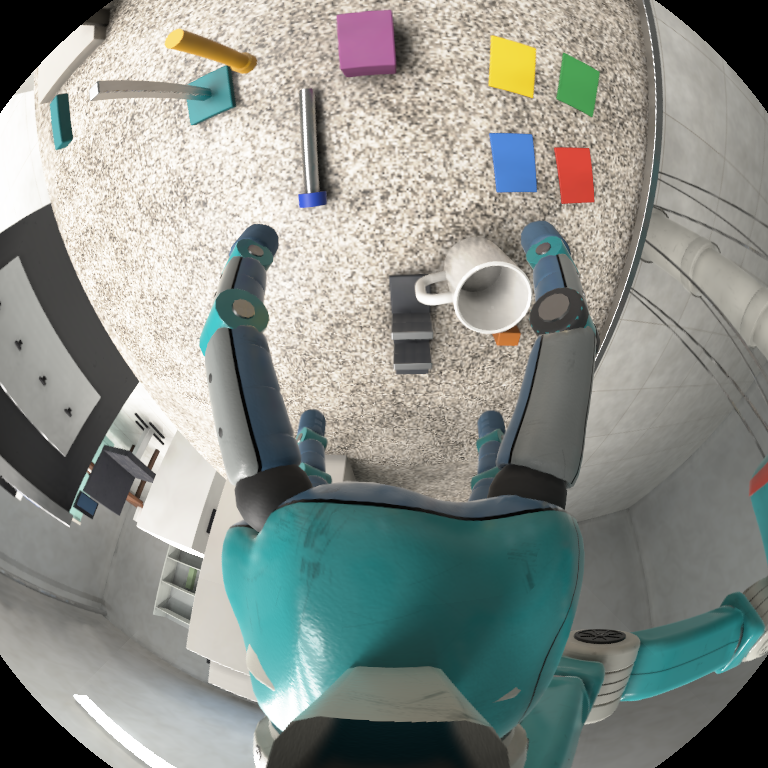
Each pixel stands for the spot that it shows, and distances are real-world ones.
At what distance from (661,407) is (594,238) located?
8.934 ft

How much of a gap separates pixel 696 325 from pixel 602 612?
16.161ft

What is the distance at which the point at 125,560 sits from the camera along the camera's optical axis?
3.648 m

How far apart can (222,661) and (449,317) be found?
2.444 feet

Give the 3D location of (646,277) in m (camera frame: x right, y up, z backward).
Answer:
(1.411, 0.572, -0.978)

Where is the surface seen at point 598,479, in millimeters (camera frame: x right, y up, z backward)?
(2664, -1186, -2674)

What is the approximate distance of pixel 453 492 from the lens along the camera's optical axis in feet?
2.533

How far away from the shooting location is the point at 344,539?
29mm

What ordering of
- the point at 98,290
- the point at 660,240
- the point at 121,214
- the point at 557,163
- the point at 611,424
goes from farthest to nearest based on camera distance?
the point at 611,424, the point at 660,240, the point at 98,290, the point at 121,214, the point at 557,163

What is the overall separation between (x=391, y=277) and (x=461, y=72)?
0.847 feet

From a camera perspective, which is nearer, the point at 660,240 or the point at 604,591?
the point at 660,240

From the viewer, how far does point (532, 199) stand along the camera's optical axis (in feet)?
0.795

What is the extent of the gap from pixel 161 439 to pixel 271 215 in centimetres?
327.2

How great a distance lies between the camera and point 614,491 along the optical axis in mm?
3065

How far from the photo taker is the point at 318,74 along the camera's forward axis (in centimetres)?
15.5

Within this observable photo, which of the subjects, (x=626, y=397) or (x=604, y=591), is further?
(x=604, y=591)

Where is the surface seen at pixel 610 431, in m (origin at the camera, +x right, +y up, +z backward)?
(2.028, -0.425, -1.946)

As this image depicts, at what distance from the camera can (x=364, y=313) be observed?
0.370 m

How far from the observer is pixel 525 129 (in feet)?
0.606

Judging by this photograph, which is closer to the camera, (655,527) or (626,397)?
(626,397)

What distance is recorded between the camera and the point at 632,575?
9.683 ft

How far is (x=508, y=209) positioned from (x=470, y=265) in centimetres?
11.0

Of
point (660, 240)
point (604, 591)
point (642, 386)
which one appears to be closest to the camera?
point (660, 240)
